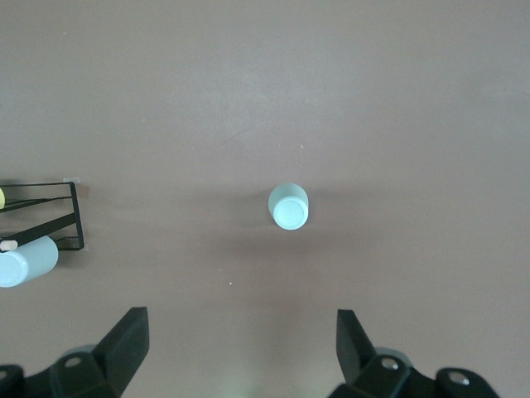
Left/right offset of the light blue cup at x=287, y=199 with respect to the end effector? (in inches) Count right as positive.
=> 1.8
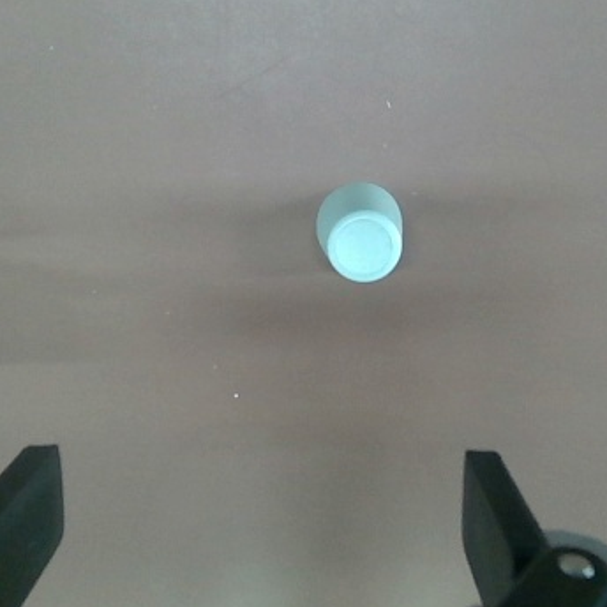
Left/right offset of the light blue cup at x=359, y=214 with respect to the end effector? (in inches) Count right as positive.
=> 1.9
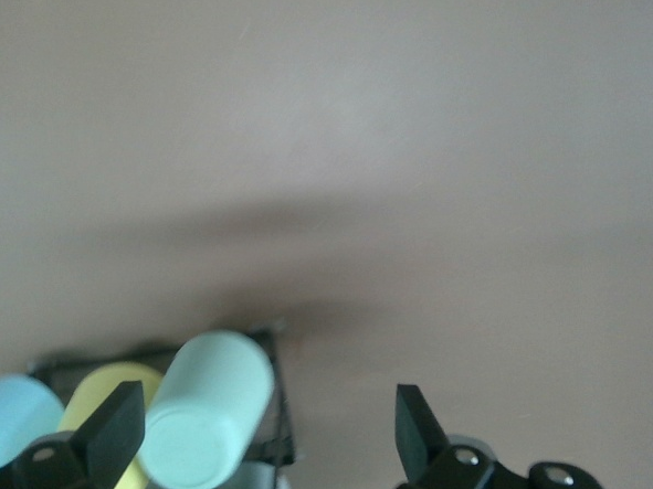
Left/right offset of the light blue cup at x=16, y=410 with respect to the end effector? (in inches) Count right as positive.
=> -7.1
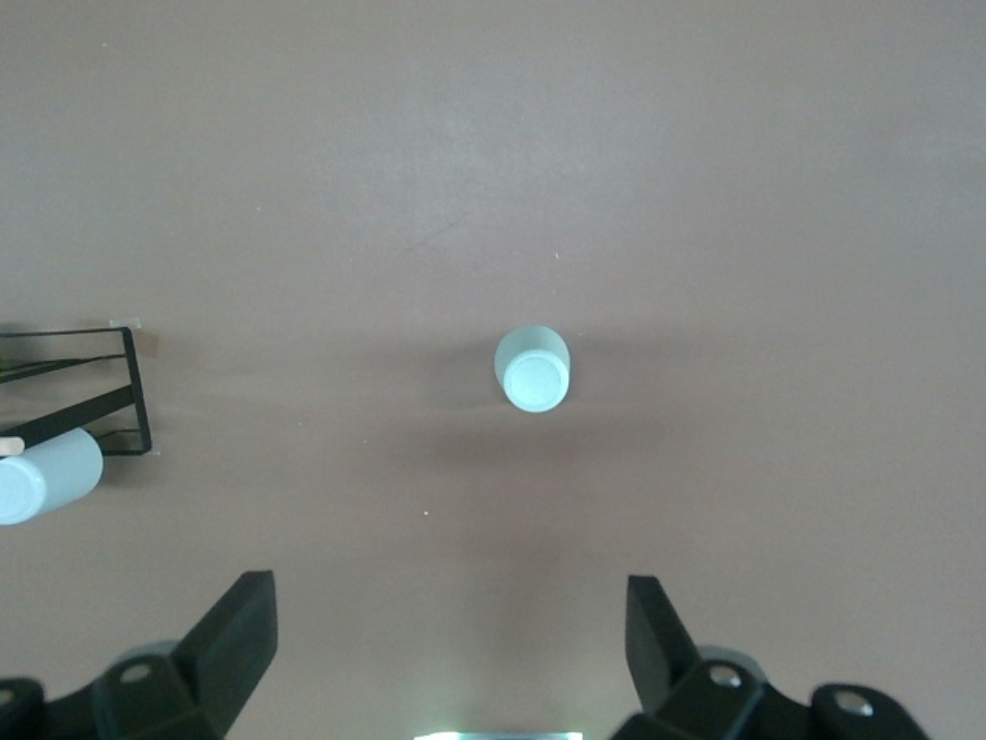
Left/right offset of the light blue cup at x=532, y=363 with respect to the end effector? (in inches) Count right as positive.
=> 1.7
